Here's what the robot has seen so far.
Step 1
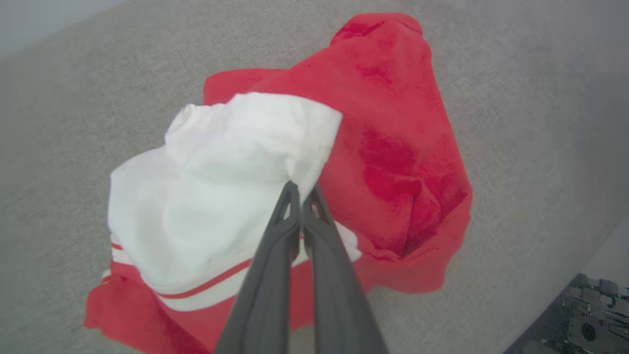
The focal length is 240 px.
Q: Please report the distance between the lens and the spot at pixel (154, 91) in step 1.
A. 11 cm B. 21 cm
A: B
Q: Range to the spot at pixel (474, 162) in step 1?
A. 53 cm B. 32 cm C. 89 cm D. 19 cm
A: D
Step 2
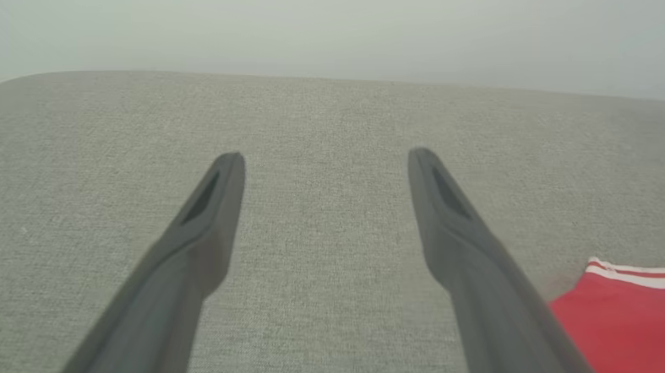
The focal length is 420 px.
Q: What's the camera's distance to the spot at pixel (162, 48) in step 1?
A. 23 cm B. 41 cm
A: A
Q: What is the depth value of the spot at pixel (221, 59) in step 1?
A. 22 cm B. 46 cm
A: A
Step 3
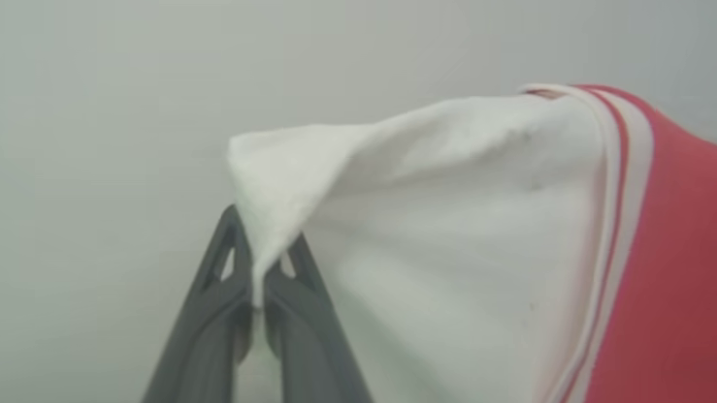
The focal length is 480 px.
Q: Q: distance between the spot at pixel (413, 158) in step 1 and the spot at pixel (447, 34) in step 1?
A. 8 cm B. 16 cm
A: B
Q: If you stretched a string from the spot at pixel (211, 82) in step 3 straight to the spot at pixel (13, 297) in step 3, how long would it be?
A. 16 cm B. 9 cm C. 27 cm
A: C
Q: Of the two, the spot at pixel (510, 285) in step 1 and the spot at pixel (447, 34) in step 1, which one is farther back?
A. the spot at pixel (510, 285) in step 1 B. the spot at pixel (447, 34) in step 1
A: B
